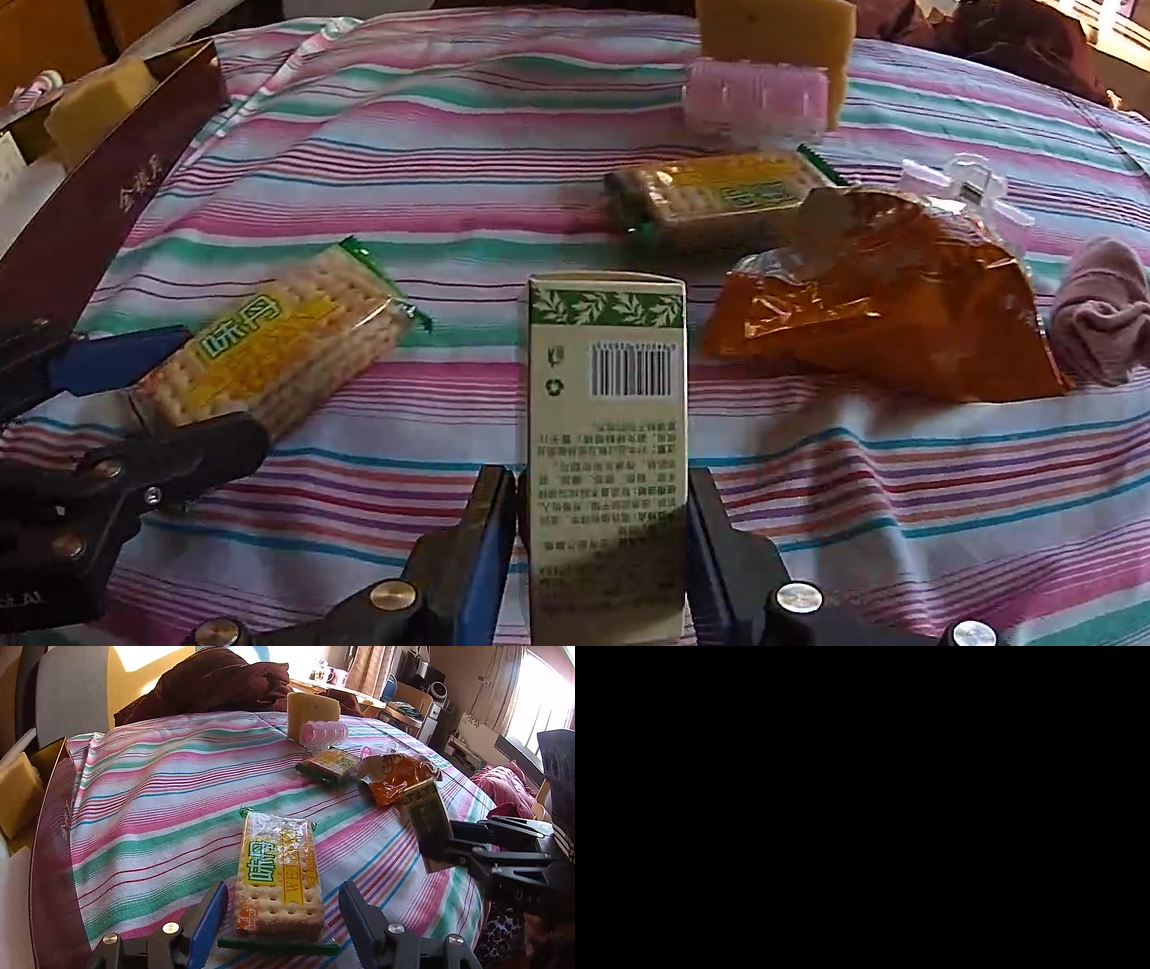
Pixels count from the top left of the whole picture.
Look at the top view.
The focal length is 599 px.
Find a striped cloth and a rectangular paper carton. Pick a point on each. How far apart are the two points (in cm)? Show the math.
Striped cloth: at (936, 518), depth ≈ 15.0 cm
Rectangular paper carton: at (606, 439), depth ≈ 10.4 cm
Difference in the image plane ≈ 10.7 cm
Depth difference = 15.0 - 10.4 = 4.6 cm
Total distance = √(difference in the image plane² + depth difference²) = √(10.7² + 4.6²) = 11.6 cm
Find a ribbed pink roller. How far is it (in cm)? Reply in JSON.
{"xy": [756, 96], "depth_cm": 23.7}
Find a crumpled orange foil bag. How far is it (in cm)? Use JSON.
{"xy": [887, 304], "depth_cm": 15.9}
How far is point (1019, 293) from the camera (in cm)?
14.4
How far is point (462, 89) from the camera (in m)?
0.326
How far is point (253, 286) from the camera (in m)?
0.215
